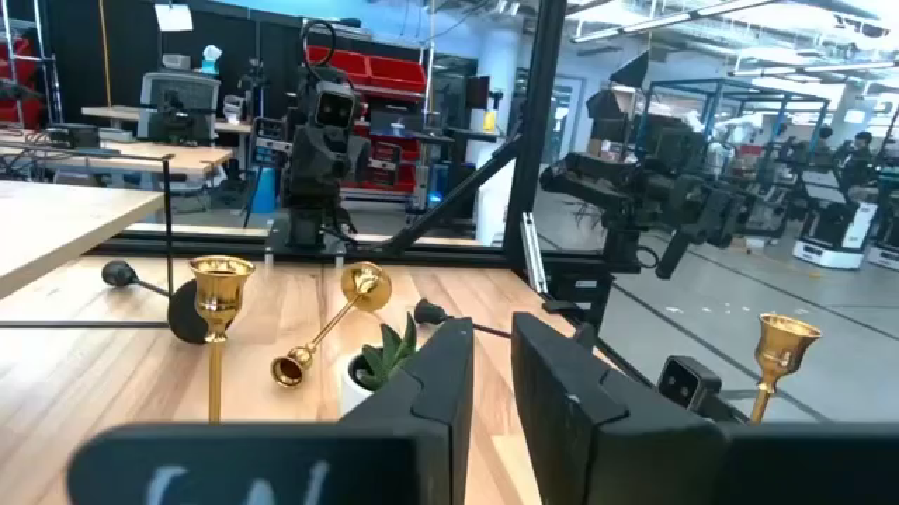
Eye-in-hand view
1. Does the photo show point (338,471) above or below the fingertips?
below
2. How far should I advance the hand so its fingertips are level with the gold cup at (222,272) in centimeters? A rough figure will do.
13
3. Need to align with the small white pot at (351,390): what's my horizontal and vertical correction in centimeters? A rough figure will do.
8 left and 14 down
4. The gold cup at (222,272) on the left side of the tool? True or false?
true
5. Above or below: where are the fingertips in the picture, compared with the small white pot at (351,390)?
above
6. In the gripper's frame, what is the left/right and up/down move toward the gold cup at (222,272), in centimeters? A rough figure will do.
13 left and 4 down
